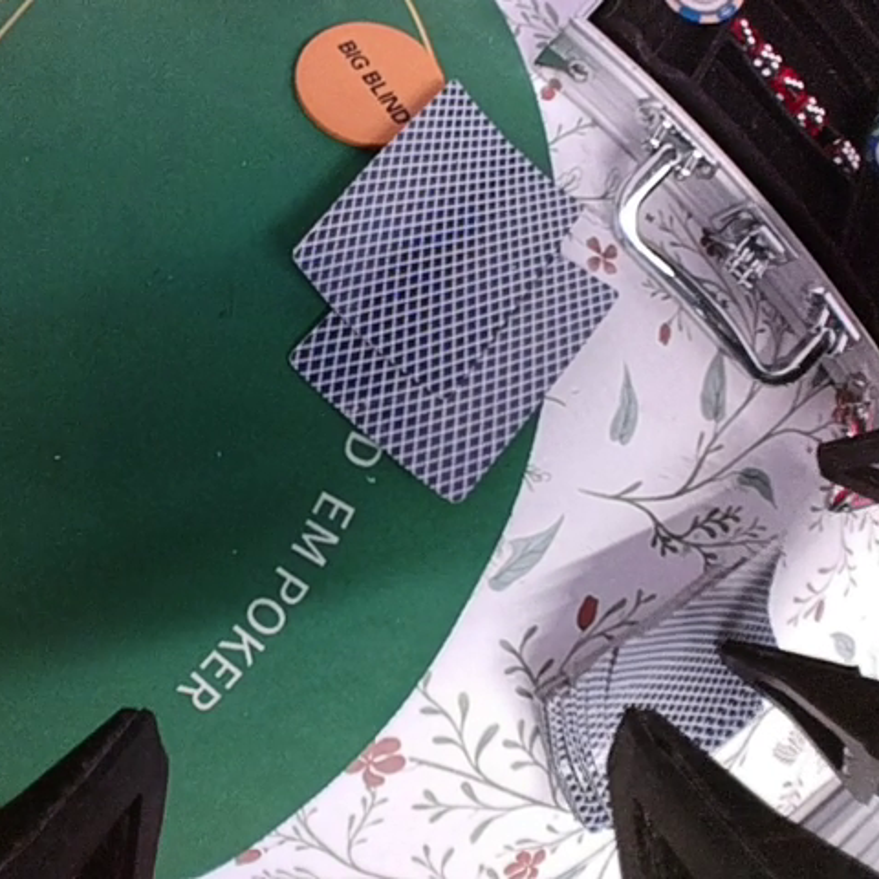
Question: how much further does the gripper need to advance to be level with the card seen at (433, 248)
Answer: 12.1cm

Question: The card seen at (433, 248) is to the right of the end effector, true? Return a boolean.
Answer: true

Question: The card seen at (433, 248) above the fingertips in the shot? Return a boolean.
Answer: true

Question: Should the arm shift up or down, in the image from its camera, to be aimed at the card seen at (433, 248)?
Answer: up

